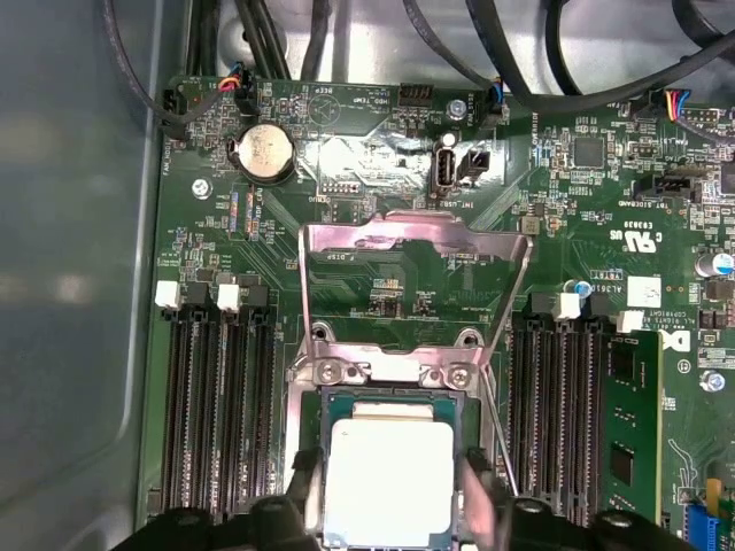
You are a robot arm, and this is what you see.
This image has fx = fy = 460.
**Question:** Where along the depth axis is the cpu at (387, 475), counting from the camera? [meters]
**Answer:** around 0.155 m

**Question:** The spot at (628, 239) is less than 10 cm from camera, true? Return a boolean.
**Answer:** false

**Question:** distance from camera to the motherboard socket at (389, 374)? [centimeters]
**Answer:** around 16.2 cm

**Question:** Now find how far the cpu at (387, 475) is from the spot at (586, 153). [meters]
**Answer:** around 0.140 m

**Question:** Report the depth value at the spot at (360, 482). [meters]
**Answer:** around 0.154 m

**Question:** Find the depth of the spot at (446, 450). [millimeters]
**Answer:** around 157 mm

